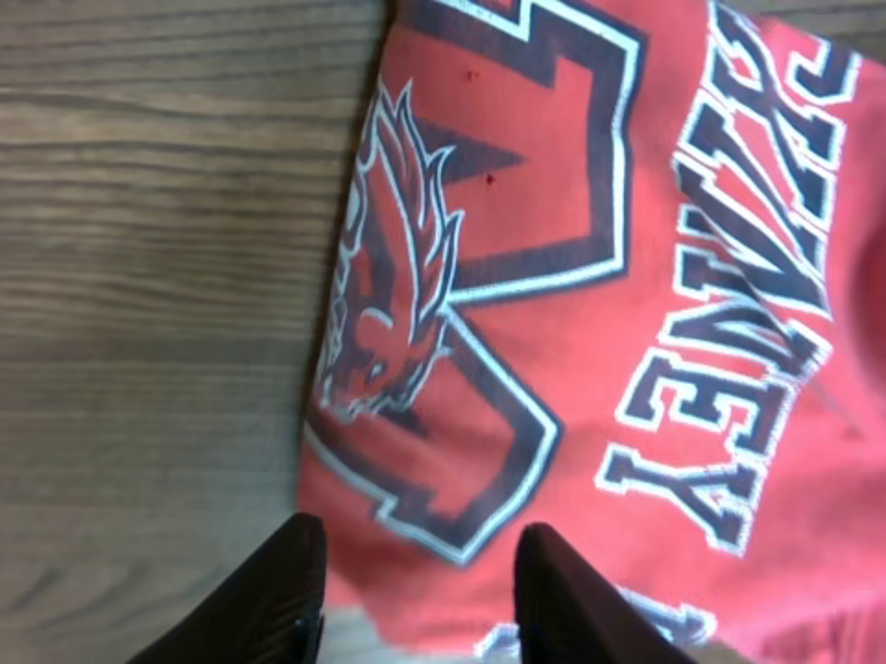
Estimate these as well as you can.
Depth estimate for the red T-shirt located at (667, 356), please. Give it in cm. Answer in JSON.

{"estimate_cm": 14.4}

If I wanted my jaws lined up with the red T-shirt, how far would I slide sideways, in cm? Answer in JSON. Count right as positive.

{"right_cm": 5.9}

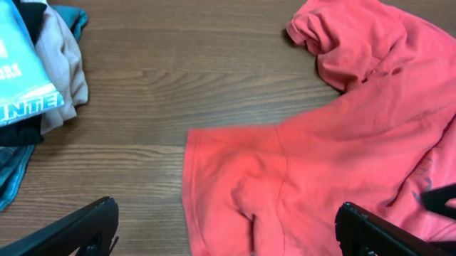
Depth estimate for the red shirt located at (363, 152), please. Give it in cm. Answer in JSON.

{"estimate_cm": 34.9}

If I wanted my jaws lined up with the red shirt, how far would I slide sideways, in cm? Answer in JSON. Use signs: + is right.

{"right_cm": 20.4}

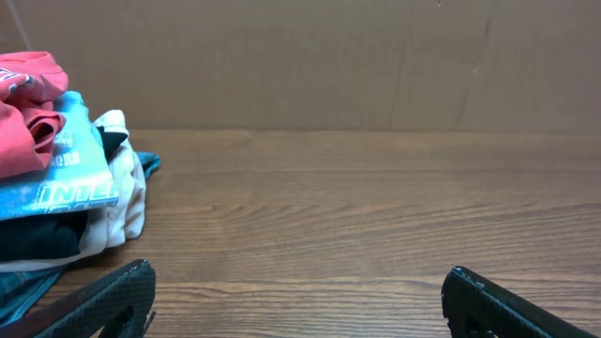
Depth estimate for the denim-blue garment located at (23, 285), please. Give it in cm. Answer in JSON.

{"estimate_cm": 25.9}

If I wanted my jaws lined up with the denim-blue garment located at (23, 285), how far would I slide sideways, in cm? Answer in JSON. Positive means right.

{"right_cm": -23.7}

